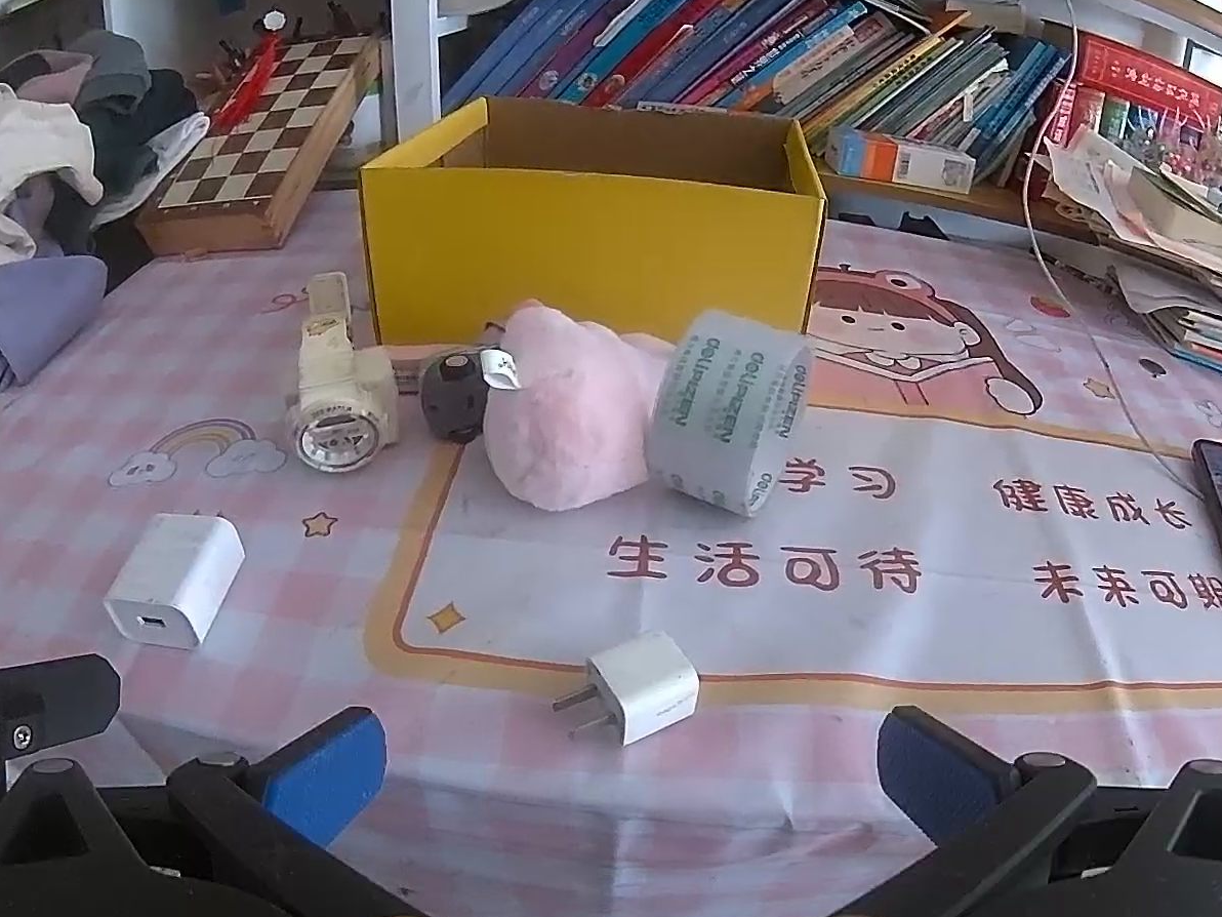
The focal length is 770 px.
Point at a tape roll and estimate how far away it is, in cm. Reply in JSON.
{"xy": [727, 425], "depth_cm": 28.9}
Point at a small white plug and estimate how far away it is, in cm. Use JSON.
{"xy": [640, 702], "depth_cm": 23.7}
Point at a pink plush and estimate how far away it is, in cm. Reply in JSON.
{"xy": [568, 425], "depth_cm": 28.9}
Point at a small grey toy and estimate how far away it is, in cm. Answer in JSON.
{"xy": [455, 389], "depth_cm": 35.0}
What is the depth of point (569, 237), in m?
0.36
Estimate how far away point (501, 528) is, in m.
0.33
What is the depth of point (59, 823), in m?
0.07
